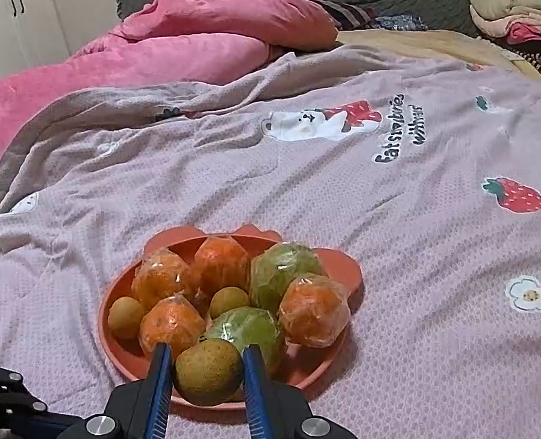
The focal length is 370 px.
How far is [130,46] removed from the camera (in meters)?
0.58

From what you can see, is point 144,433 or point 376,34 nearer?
point 144,433

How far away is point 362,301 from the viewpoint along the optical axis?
0.733ft

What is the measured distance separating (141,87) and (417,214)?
1.452ft

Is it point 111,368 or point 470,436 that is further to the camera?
point 111,368

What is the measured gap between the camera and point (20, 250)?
1.020ft

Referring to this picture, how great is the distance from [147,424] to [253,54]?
87.1 centimetres

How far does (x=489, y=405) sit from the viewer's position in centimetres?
14.3

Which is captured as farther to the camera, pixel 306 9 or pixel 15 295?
pixel 306 9

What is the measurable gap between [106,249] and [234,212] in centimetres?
11.2

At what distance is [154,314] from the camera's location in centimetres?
19.3

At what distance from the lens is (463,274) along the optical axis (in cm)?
21.6

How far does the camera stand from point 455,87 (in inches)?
23.30

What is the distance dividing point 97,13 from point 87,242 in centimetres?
263.7

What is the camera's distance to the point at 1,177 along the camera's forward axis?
374 millimetres

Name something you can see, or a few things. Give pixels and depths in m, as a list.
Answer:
- small brownish-yellow fruit [208, 371]: 0.105 m
- plate [127, 356]: 0.199 m
- pink duvet [0, 121]: 0.411 m

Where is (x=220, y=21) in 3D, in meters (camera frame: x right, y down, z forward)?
(-0.102, -0.493, 0.816)

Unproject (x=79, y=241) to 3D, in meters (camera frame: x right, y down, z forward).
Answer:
(-0.161, 0.016, 0.284)
